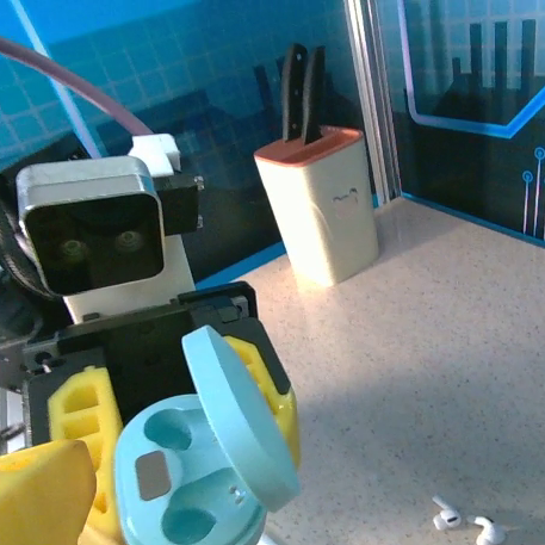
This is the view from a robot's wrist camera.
The along-axis distance from the fingertips to the earbuds near [485, 533] works out to 17.8 centimeters.
In the plane normal to the approach direction, the tool must move to align with the earbuds near [485, 533] by 13.2 centimeters to the right and 26.4 centimeters down.
